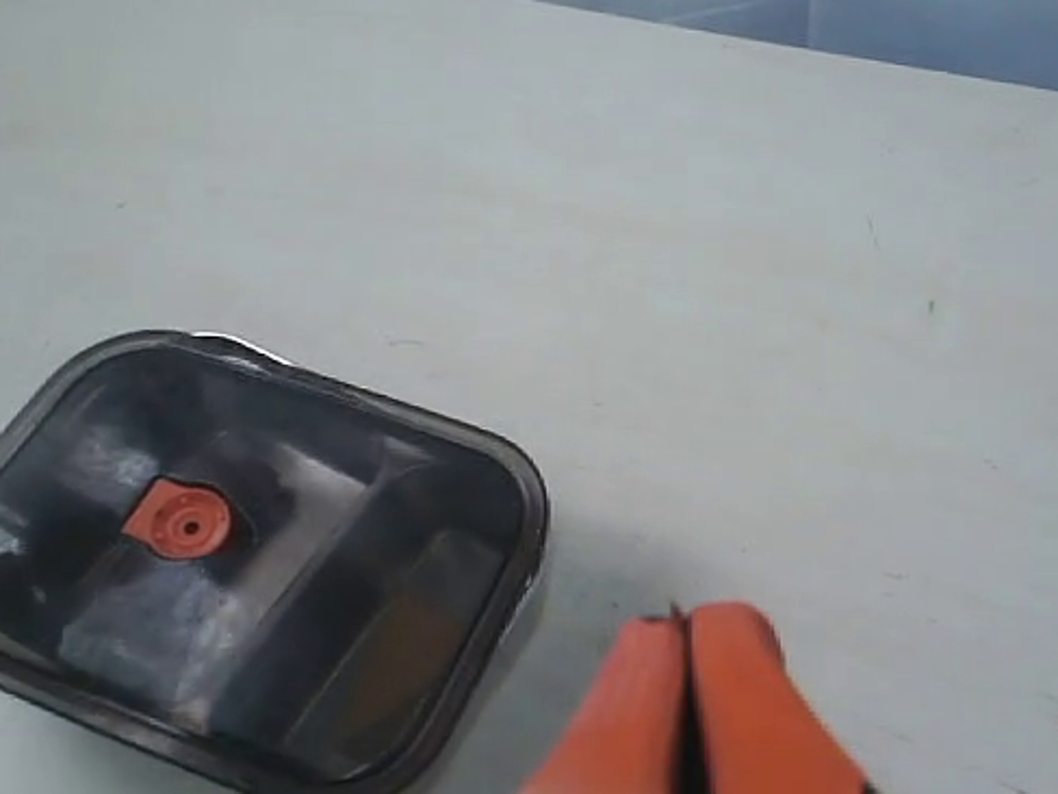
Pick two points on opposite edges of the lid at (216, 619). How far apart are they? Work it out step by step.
Real span ≈ 16.6 cm
Endpoints: (158, 756), (320, 377)
Apparent span = √((320 - 158)² + (756 - 377)²) = 412 px
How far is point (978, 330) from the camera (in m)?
0.55
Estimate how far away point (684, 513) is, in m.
0.50
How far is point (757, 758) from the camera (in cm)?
8.5
